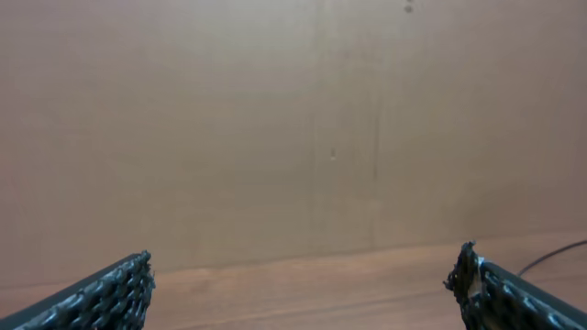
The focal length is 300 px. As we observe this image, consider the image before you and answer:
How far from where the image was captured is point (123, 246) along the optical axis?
1.965 feet

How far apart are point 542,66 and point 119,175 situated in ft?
3.074

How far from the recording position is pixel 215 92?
1.854ft

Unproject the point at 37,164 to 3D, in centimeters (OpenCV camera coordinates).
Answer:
(-47.3, -0.2, 54.2)

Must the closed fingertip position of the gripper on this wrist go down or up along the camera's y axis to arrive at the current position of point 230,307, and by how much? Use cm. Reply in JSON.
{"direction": "down", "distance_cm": 21.2}

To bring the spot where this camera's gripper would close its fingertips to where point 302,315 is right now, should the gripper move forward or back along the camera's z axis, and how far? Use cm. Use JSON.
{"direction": "forward", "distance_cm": 40.0}

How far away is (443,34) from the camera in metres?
0.615

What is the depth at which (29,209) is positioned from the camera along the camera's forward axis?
55.7cm

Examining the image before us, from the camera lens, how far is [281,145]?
609 mm

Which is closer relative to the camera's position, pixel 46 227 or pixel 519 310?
pixel 519 310

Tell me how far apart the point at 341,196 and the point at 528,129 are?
1.576 ft

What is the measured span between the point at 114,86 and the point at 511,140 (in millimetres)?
860

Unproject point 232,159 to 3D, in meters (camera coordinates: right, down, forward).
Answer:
(-0.124, -0.013, 0.598)

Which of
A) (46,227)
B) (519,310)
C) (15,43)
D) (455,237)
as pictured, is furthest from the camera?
(455,237)

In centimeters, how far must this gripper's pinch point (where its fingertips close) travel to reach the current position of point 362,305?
48.4

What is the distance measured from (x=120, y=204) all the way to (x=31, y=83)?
0.257 meters

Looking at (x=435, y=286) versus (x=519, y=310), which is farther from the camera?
(x=435, y=286)

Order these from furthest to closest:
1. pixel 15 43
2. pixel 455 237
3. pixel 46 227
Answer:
pixel 455 237 → pixel 46 227 → pixel 15 43

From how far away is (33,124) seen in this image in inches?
20.69

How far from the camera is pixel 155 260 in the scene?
0.616 m

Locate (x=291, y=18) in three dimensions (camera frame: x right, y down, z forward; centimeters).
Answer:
(-0.6, -27.6, 55.9)

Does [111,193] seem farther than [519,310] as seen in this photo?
Yes

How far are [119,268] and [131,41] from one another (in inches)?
22.14

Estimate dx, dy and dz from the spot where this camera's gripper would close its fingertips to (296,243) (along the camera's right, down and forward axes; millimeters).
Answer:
(6, 139, 567)

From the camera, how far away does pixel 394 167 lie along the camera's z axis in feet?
2.176

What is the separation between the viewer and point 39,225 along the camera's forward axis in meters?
0.566

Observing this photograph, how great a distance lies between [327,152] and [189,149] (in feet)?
0.917
